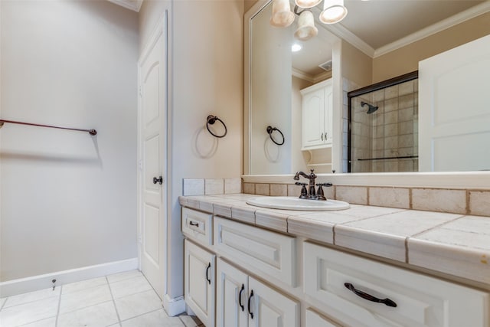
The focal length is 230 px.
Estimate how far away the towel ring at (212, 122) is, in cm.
161.9
